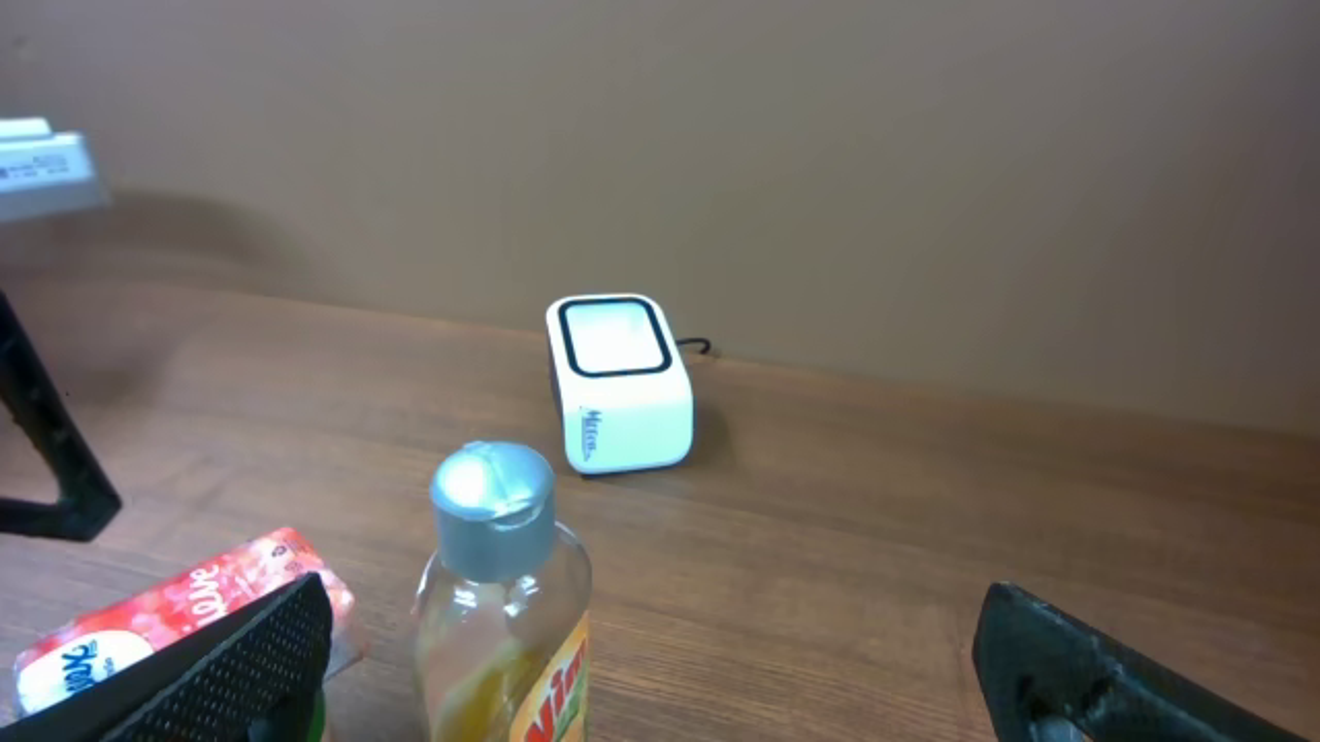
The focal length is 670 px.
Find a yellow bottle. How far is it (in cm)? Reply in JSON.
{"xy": [506, 580], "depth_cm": 17.1}
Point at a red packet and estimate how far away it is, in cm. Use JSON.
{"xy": [130, 629], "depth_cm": 18.6}
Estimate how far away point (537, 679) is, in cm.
18.2
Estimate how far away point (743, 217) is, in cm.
58.6
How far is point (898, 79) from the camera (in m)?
0.510
